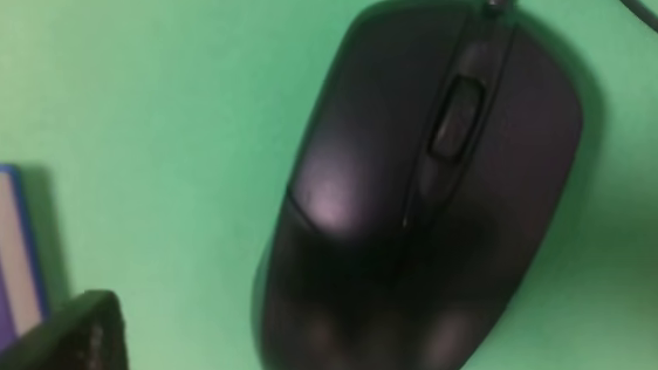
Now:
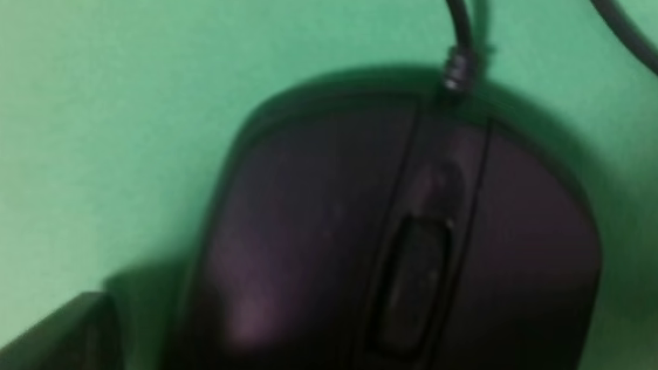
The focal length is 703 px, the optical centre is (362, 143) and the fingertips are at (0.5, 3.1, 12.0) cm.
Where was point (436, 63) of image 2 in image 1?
out of view
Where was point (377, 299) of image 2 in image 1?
[438, 124]
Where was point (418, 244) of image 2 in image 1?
[463, 92]
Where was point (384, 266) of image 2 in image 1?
[444, 103]
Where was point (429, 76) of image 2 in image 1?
out of view
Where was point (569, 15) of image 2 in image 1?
out of view
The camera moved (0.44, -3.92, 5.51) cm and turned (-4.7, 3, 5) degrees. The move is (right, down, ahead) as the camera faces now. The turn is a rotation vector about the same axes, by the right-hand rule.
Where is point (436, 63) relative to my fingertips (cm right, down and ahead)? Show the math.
In image 1: out of view, so can't triangulate
Estimated depth ≈ 11.3 cm
Right of the camera = (x - centre x) · depth / focal length = (436 - 362) · 11.3 / 703 = 1.2 cm
Down from the camera = (y - centre y) · depth / focal length = (63 - 143) · 11.3 / 703 = -1.3 cm
From the fingertips = (right, down, depth) - fingertips = (1.2, -1.3, 11.3) - (0.5, 3.1, 12.0) = (0.7, -4.4, -0.7) cm
Between the fingers? no
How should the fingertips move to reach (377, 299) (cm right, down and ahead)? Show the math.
In image 1: (438, 124)
Lens distortion: small
With the camera's turn undone = (438, 124) rotated by (4.7, -3, -5) degrees = (397, 61)
Disparity in y = 61 - 299 = -238 px
Pixels from centre = 61 - 143 = -82 px
Depth = (focal length · move down - pixels from centre · move ahead) / disparity = (703 · (-3.92) - (-82) · 5.51) / (-238) = (-2755.76 - (-451.82)) / (-238) = -2303.94 / (-238) = 9.7 cm
Right of the camera = (x - centre x) · depth / focal length = (377 - 362) · 9.7 / 703 = 0.2 cm
Down from the camera = (y - centre y) · depth / focal length = (299 - 143) · 9.7 / 703 = 2.2 cm
From the fingertips = (right, down, depth) - fingertips = (0.2, 2.2, 9.7) - (0.5, 3.1, 12.0) = (-0.3, -0.9, -2.3) cm
Between the fingers? maybe
